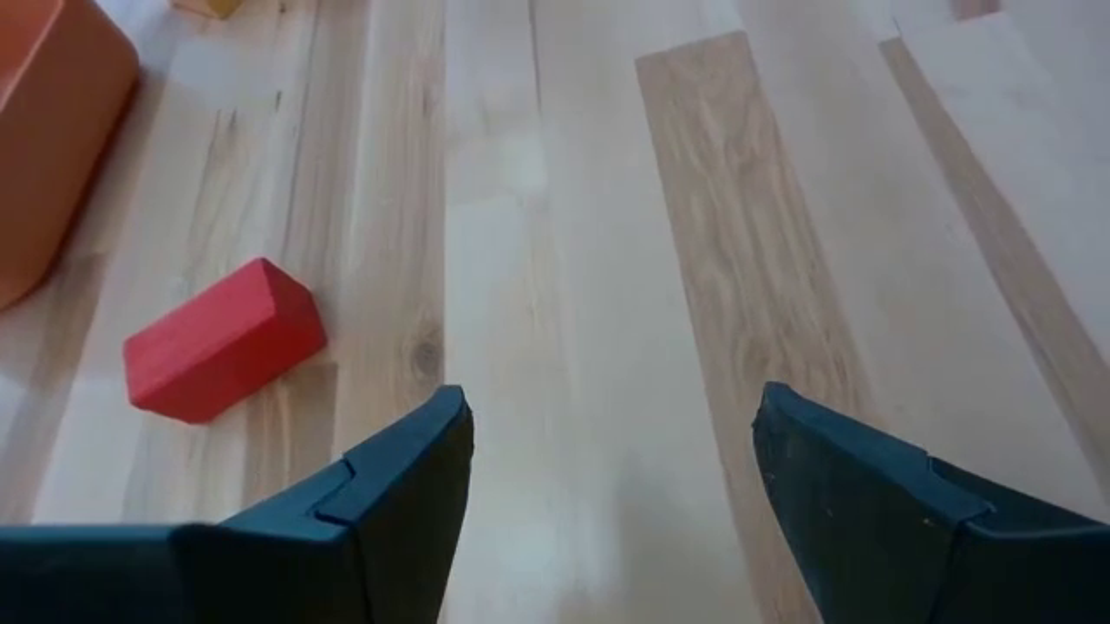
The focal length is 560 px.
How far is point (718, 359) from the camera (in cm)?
18.0
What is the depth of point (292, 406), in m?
0.21
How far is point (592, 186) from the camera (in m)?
0.22
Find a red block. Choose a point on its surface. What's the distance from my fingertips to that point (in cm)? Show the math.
Where the fingertips would meet: pixel (612, 415), depth ≈ 11.0 cm
Red block: pixel (240, 331), depth ≈ 19.5 cm
Ahead = object depth - fingertip depth = 19.5 - 11.0 = 8.5 cm
Right of the fingertips ≈ -12.2 cm
Down from the fingertips ≈ -1.4 cm
Distance = √(ahead² + right² + down²) = √(8.5² + (-12.2)² + (-1.4)²) = 14.9 cm
